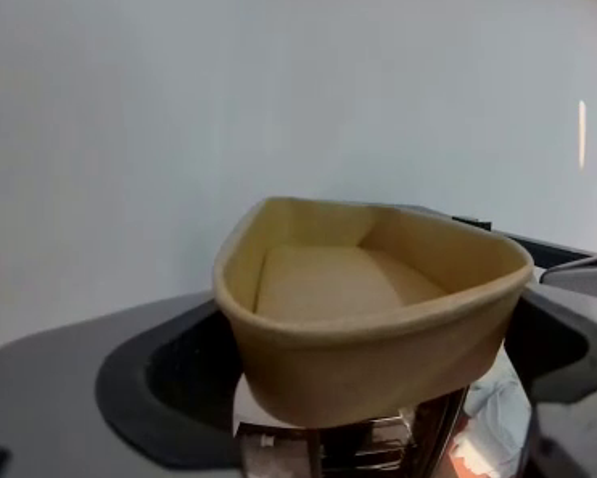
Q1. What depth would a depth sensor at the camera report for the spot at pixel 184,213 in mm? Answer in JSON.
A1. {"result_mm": 689}

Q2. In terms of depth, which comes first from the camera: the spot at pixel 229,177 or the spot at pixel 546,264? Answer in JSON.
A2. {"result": "spot at pixel 546,264"}

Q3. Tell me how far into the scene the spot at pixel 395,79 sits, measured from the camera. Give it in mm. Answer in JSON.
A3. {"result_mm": 675}

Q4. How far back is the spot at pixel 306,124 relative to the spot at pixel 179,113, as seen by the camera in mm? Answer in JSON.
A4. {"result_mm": 154}

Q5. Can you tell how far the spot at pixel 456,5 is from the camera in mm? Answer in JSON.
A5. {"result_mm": 533}

